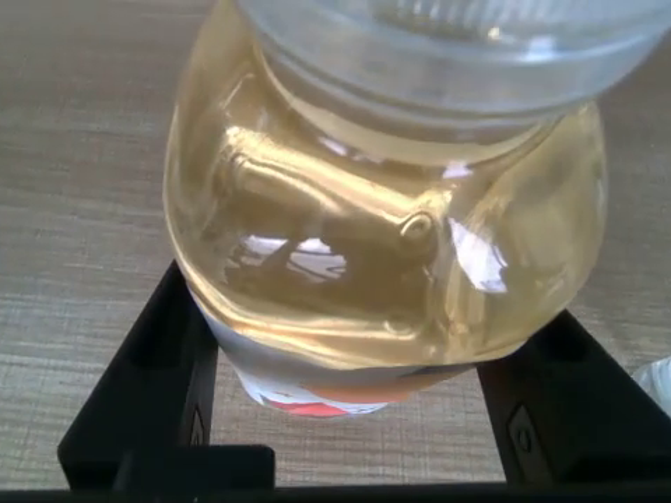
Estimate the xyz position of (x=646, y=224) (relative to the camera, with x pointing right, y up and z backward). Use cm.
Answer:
(15.5, 1.4, -24.0)

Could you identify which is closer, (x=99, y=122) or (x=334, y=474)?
(x=334, y=474)

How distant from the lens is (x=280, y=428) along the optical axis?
17.4cm

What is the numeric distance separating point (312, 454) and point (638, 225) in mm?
194

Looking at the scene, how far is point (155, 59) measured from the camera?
0.243m

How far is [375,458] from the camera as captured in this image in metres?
0.173

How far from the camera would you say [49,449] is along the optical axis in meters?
0.147

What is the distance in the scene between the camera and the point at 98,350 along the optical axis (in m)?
0.165

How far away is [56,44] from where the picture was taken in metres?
0.239

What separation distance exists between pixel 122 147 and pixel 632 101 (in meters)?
0.288

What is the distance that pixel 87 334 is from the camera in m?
0.167

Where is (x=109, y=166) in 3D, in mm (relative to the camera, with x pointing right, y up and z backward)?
(-106, 40, -205)

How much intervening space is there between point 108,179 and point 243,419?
0.124 meters

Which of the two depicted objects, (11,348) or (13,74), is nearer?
(11,348)

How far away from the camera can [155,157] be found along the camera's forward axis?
0.694 ft

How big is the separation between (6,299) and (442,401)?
0.583 feet
